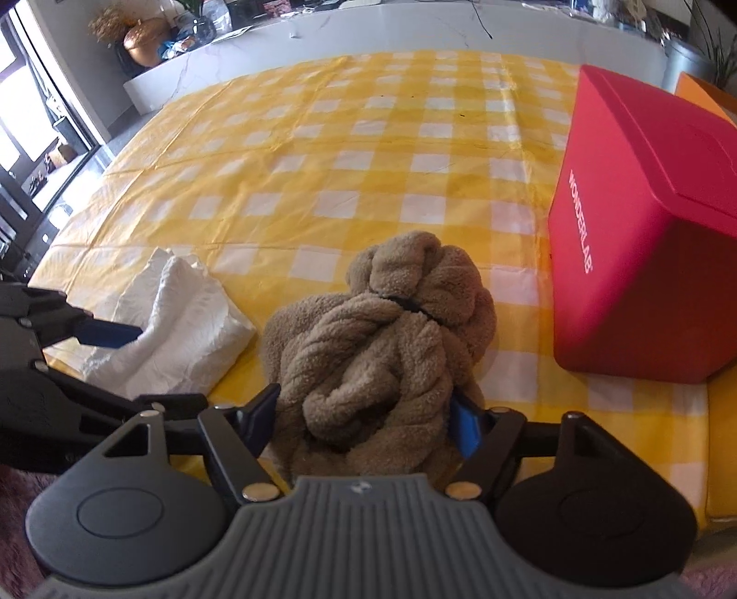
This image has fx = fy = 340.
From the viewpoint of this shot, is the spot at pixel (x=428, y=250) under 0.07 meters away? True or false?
False
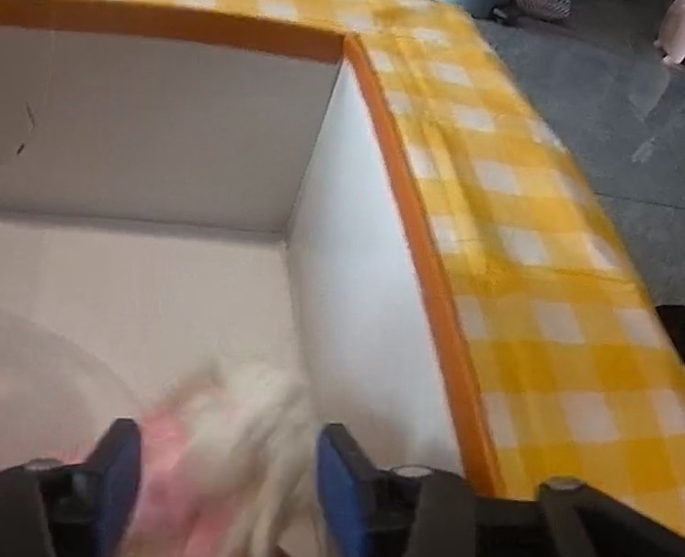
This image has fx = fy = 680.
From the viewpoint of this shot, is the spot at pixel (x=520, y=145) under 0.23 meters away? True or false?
False
